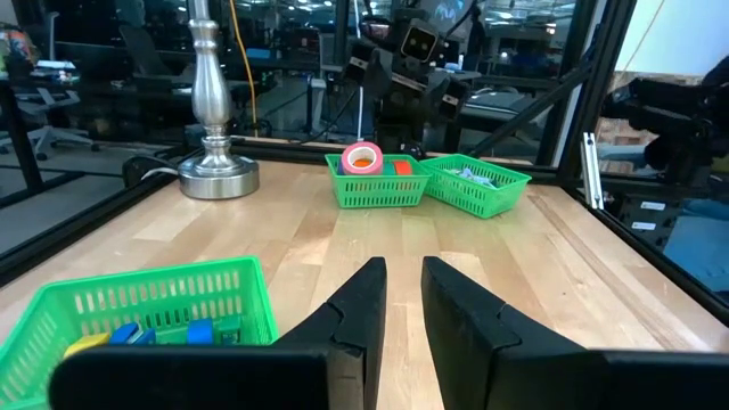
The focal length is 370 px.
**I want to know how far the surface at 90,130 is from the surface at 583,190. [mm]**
The distance separating the surface at 90,130 and the surface at 583,190 is roughly 4188mm.

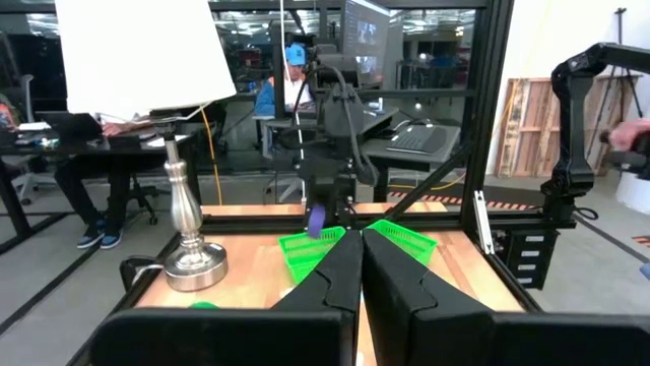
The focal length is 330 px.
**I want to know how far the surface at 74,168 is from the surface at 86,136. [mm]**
The distance separating the surface at 74,168 and the surface at 86,136 is roughly 319mm.

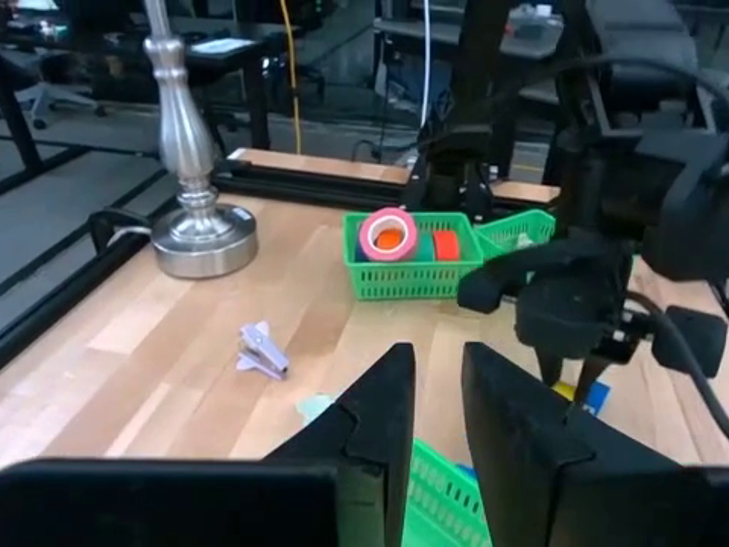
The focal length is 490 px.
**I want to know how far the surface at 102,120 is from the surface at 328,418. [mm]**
The distance separating the surface at 102,120 and the surface at 328,418 is roughly 4090mm.

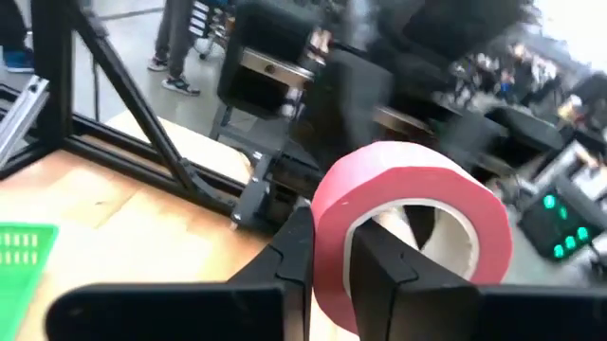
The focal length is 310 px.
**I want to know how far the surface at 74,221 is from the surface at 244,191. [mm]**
The distance separating the surface at 74,221 and the surface at 244,191 is roughly 228mm.

